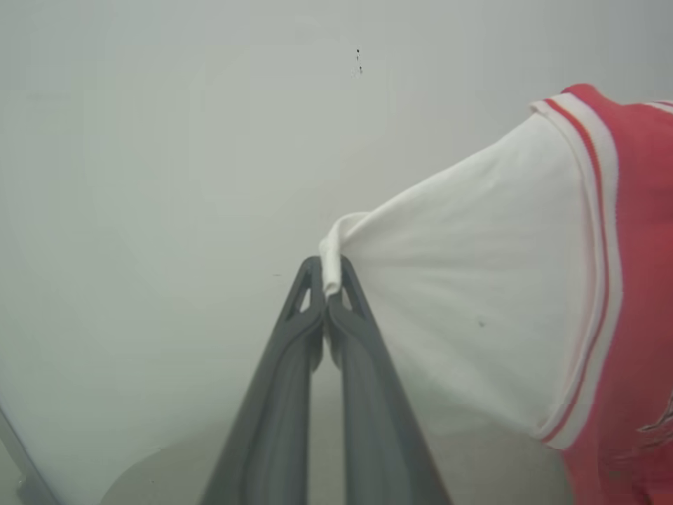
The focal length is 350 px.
the spot at [36, 445] depth value: 0.695 meters
distance from camera to the spot at [64, 187]: 0.537 meters
depth to the spot at [434, 123]: 0.558 meters
the spot at [41, 477] minus the spot at [56, 254] depth: 0.113 meters
